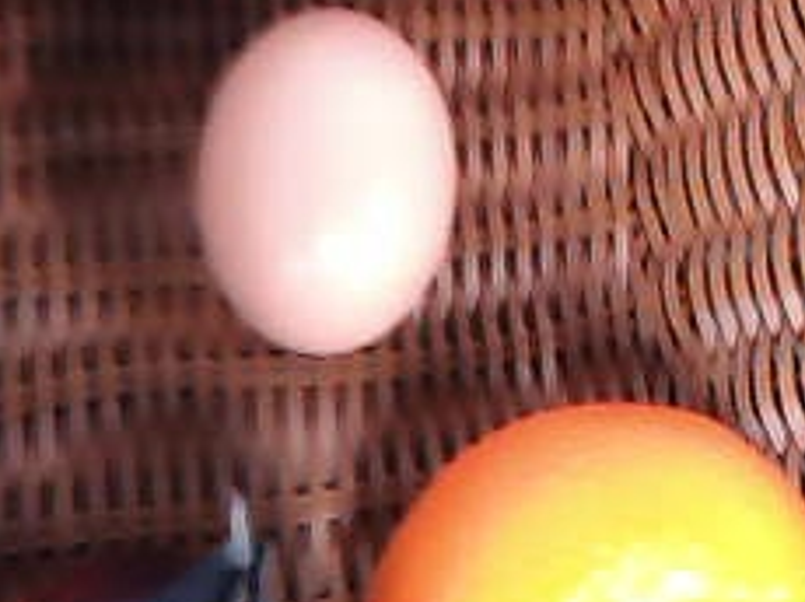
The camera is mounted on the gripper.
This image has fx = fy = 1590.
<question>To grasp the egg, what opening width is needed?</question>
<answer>43 mm or so.</answer>
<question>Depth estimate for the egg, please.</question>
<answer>The depth is 256 mm.</answer>
